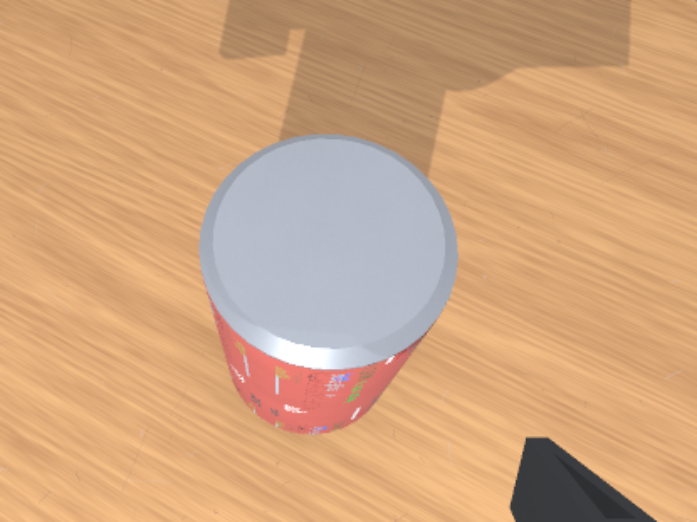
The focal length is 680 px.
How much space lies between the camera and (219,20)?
1.143 feet

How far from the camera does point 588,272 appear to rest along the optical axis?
0.314m

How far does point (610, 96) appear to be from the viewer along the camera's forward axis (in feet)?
1.146

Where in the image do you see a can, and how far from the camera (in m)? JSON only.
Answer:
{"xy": [324, 276], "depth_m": 0.171}

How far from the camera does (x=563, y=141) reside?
338 mm

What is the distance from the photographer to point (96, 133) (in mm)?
317

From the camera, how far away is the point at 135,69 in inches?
13.11

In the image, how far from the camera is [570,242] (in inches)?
12.55

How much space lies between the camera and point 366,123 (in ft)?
1.091
